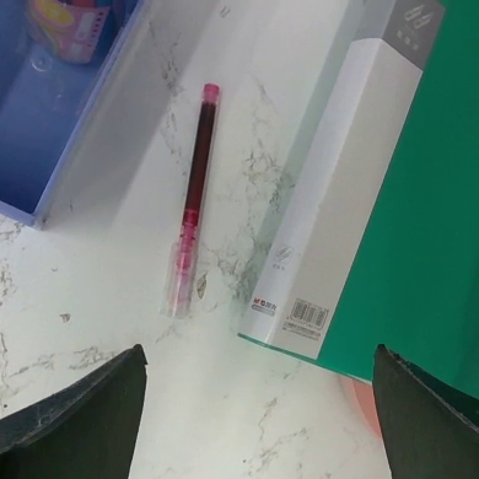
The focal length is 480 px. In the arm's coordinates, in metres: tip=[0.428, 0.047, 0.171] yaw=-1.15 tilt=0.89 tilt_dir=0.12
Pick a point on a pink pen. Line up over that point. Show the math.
Pink pen: pixel (186, 251)
Where the gripper would land: (174, 322)
Gap right in the image ≈ 0.006 m
Gap up in the image ≈ 0.042 m
Image right, in the arm's axes = (cos(yaw), sin(yaw)) = (cos(-1.15), sin(-1.15)) = (0.408, -0.913)
Image up, in the arm's axes = (-sin(yaw), cos(yaw)) = (0.913, 0.408)
Move = gap right · image right + gap up · image up = 0.006 · (0.408, -0.913) + 0.042 · (0.913, 0.408) = (0.041, 0.012) m
Goal = tip + move = (0.428, 0.047) + (0.041, 0.012) = (0.469, 0.059) m
Length of the move = √(0.041² + 0.012²) = 0.043 m
Already lined up (within 0.02 m)? 0.043 ≥ 0.02, so no
